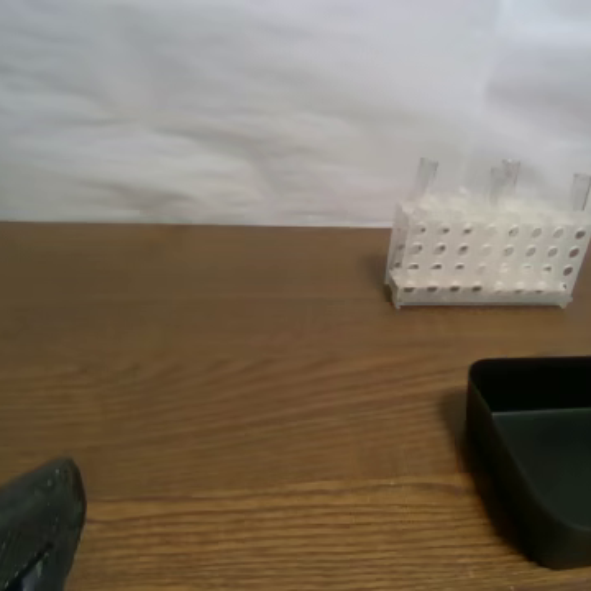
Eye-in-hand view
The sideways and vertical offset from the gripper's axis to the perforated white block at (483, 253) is 12.0 centimeters to the right and 10.5 centimeters down.
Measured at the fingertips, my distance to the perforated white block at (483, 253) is 41.8 centimeters.
